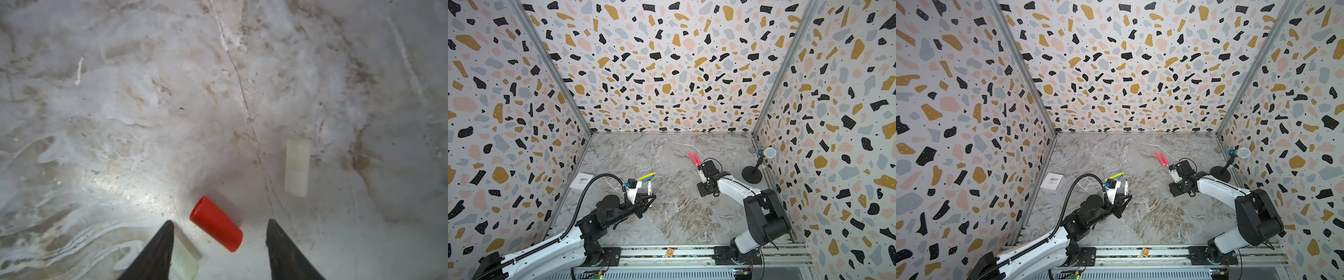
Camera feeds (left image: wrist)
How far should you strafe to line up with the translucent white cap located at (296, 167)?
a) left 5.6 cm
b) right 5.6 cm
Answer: b) right 5.6 cm
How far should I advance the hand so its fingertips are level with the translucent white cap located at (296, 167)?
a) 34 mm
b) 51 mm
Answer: a) 34 mm
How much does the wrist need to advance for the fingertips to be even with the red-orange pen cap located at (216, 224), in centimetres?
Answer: 1.1 cm
